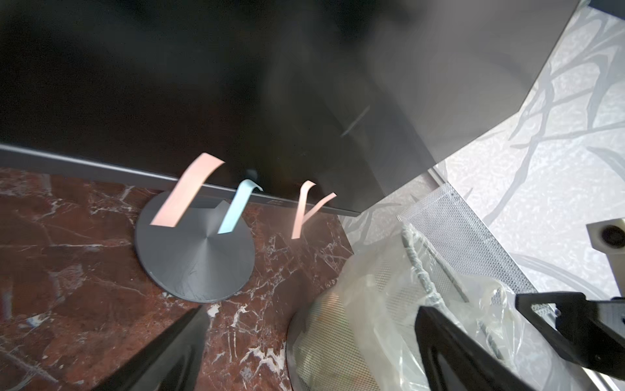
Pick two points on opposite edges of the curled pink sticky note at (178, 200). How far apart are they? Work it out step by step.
Physical size ≈ 7.4 cm
Endpoints: (159, 225), (212, 156)
Apparent size = √((212 − 159)² + (225 − 156)²) = 87 px
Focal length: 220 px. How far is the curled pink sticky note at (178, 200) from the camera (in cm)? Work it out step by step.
Depth = focal length × physical size / apparent size = 220 × 7.4 / 87 = 18.7 cm
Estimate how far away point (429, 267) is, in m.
0.43
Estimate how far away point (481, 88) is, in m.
0.27
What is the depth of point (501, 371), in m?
0.06
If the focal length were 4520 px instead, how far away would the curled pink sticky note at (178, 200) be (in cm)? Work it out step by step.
Depth = focal length × physical size / apparent size = 4520 × 7.4 / 87 = 384.5 cm
